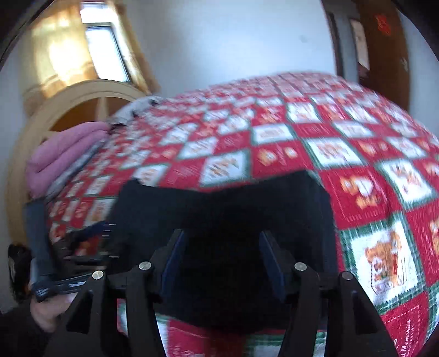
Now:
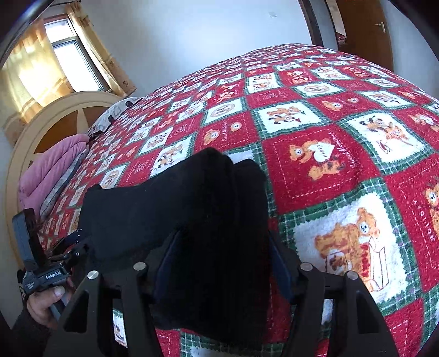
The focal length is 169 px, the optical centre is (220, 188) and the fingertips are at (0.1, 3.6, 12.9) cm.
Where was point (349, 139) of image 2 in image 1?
[383, 181]
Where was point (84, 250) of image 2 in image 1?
[123, 251]
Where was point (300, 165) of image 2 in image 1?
[350, 195]
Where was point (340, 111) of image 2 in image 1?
[374, 156]
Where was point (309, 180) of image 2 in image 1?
[358, 208]
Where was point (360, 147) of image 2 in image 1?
[391, 189]
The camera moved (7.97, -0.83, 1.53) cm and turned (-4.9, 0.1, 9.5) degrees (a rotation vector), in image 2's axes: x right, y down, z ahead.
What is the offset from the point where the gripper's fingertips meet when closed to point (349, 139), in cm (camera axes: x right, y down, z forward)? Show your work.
In image 1: (383, 181)
Lens distortion: too large to triangulate
Estimated depth ≈ 12.3 cm
Right of the camera ≈ 12.5 cm
Down from the camera ≈ -4.8 cm
Offset = (right, down, depth) − fingertips = (12.5, -4.8, 12.3) − (0.1, 3.6, 12.9) = (12.4, -8.4, -0.6) cm
Between the fingers? no
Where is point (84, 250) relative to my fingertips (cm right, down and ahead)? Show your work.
In image 1: (123, 251)
Lens distortion: too large to triangulate
Estimated depth ≈ 15.6 cm
Right of the camera ≈ -17.9 cm
Down from the camera ≈ 8.0 cm
Offset = (right, down, depth) − fingertips = (-17.9, 8.0, 15.6) − (0.1, 3.6, 12.9) = (-18.0, 4.4, 2.7) cm
Between the fingers? no
